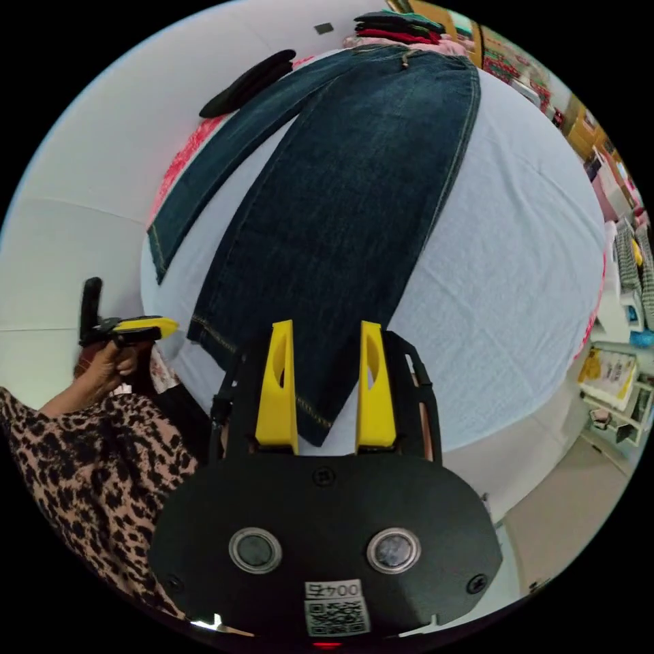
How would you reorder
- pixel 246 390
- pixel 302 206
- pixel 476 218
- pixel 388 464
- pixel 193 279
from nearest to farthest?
1. pixel 388 464
2. pixel 246 390
3. pixel 476 218
4. pixel 302 206
5. pixel 193 279

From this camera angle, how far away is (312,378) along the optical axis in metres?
0.21

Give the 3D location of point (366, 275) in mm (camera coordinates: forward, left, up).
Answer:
(185, -42, 61)

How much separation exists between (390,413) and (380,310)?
130 millimetres

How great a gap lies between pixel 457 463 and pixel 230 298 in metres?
0.37

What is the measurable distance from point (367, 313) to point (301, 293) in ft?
0.25

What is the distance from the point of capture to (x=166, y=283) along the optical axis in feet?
1.03

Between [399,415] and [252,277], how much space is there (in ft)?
0.76

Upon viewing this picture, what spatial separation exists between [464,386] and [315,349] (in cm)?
16.7

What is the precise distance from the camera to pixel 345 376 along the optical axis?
19.6 centimetres

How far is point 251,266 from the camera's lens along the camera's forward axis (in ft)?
0.75

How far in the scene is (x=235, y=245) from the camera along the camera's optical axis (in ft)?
0.78

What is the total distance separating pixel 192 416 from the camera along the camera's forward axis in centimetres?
28.7

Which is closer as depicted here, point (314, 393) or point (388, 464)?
point (388, 464)

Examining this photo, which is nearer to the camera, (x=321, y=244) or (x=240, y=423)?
(x=240, y=423)

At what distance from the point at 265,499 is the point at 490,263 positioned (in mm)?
247

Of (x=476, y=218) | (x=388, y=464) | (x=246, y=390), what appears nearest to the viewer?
(x=388, y=464)

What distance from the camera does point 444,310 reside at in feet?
0.54

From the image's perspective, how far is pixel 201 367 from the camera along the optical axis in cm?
27.5

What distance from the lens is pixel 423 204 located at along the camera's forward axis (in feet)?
0.52

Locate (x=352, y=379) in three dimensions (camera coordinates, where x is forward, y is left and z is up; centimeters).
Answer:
(19.3, -2.8, -4.7)

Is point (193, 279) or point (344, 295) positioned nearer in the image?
point (344, 295)

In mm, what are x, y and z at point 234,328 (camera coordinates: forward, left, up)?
(240, 125, 9)
